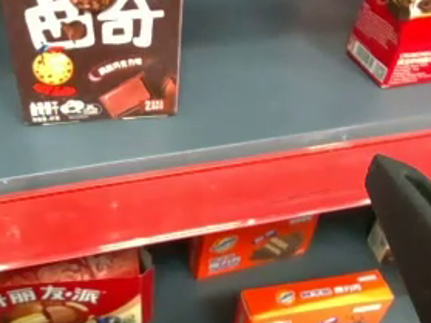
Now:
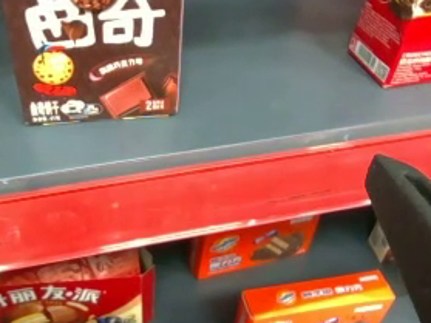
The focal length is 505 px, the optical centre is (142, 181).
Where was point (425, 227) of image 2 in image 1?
on the gripper
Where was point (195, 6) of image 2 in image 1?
[194, 7]
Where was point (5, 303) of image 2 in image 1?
[4, 303]
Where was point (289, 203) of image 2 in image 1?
[288, 203]
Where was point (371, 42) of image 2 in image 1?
[369, 42]
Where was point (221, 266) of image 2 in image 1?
[220, 266]
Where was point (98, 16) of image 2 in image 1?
[97, 16]
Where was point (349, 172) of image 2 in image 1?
[348, 172]
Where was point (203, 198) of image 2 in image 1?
[202, 198]
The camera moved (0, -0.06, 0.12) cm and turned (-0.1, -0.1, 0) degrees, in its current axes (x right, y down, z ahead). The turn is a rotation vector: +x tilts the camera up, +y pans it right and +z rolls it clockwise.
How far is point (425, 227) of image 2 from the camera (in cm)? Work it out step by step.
In image 1: it moves with the camera, so can't triangulate
Depth by eye ~ 9.7 cm
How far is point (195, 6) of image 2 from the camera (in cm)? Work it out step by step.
In image 1: (194, 7)
Lens distortion: small
Without the rotation = (194, 7) rotated by (0.1, 0.1, 0) degrees = (195, 6)
Disparity in x = 195 - 195 = 0 px, too small to triangulate
Depth by eye ~ 40.2 cm
